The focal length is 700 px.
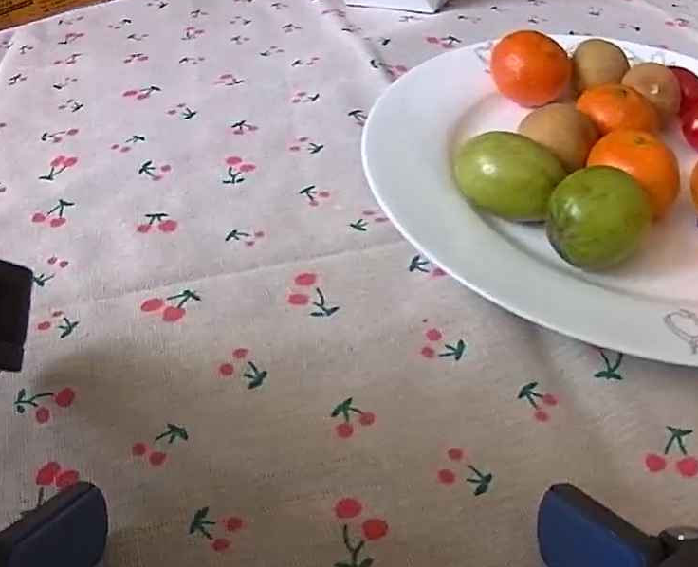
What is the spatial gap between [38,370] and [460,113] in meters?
0.182

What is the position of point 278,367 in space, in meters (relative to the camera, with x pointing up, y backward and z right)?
(-0.023, -0.189, -0.019)

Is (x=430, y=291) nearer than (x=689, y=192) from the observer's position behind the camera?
Yes

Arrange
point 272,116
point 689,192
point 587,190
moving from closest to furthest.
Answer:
1. point 587,190
2. point 689,192
3. point 272,116

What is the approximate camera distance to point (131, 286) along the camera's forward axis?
215mm

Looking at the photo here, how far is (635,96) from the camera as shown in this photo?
0.240 m

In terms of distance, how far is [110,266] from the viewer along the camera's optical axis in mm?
223

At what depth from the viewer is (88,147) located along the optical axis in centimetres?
28.2

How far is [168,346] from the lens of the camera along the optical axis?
195 millimetres

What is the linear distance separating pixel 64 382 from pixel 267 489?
2.71 inches

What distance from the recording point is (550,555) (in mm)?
131

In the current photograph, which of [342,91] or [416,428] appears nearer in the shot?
[416,428]

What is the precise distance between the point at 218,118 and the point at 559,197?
15.7cm

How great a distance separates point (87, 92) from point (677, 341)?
0.932 feet

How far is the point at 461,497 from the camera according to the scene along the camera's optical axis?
6.23 inches

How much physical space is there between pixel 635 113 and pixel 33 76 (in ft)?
0.979

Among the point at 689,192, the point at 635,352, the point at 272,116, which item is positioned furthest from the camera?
the point at 272,116

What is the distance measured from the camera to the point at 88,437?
0.565 ft

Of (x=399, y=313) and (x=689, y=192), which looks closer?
(x=399, y=313)

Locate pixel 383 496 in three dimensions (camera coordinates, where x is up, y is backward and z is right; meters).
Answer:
(-0.049, -0.159, 0.008)

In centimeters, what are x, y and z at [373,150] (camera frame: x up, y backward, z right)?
(4.6, -24.1, 0.8)

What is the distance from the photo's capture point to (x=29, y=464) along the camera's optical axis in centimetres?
16.5

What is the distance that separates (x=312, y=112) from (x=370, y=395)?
15.4cm
